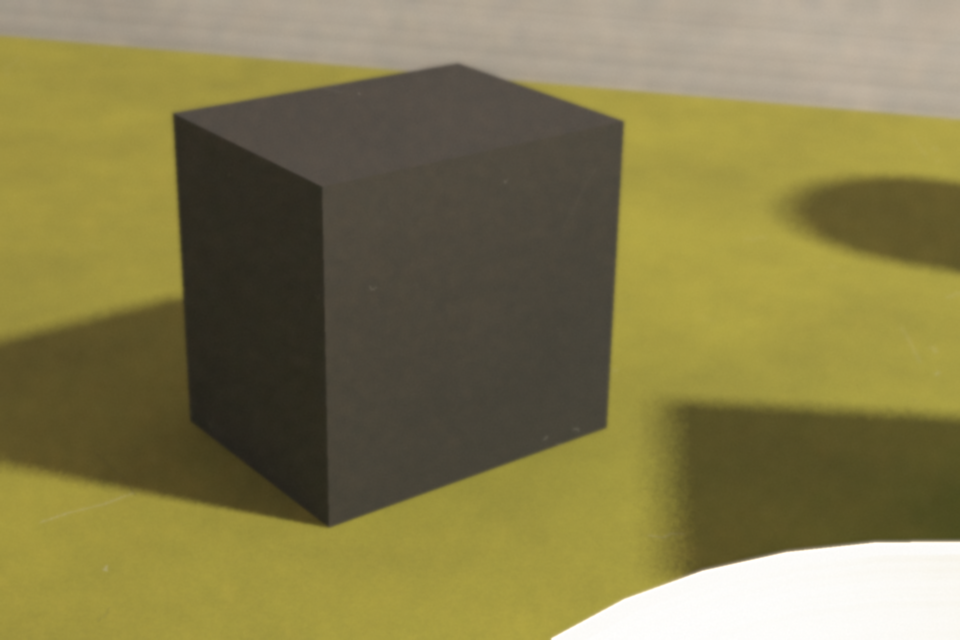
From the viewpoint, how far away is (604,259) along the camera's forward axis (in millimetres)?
312

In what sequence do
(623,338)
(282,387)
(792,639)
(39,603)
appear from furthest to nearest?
(623,338) > (282,387) > (39,603) > (792,639)

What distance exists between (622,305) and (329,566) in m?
0.132

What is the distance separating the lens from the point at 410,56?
79.9 cm

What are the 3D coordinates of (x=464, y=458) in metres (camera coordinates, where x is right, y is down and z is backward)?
(-0.003, 0.026, -0.306)

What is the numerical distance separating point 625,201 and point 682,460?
0.152 m

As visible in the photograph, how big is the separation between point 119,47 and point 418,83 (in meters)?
0.311

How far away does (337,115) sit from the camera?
0.302m

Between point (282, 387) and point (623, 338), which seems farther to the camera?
point (623, 338)

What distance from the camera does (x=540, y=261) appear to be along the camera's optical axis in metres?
0.301

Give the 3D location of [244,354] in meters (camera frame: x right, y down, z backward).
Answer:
(-0.044, 0.006, -0.301)

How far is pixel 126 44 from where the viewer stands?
0.836m

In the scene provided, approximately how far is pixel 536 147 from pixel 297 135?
0.043 m

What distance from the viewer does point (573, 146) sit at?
0.973 feet

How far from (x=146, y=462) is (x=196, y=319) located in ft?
0.095

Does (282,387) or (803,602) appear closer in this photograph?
(803,602)

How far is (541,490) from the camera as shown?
0.304 metres

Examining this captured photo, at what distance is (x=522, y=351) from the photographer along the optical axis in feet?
1.004

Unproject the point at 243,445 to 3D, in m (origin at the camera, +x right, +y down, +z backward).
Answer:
(-0.045, 0.024, -0.310)

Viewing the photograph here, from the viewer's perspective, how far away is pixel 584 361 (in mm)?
318

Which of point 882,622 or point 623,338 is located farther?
point 623,338

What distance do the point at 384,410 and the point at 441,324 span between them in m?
0.018

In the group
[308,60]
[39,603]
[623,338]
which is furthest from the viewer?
[308,60]
